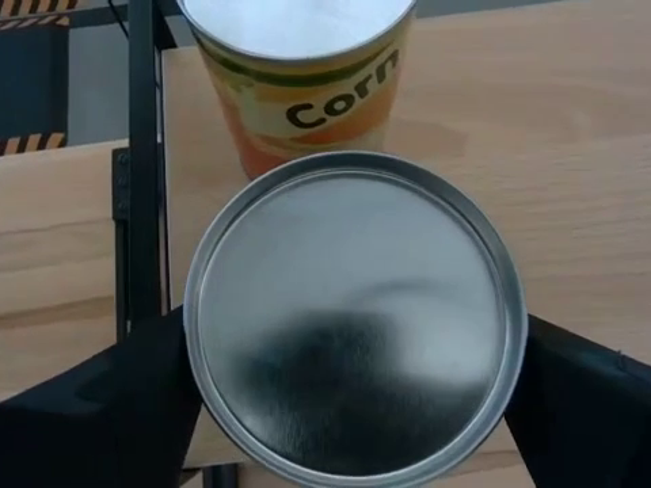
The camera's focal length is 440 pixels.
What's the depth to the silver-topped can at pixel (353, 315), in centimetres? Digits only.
8.3
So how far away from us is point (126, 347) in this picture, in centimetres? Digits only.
7.4
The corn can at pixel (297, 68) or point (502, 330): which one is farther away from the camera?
corn can at pixel (297, 68)
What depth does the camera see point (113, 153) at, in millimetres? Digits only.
357
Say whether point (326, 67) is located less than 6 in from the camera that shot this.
yes
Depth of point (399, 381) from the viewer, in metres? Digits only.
0.079
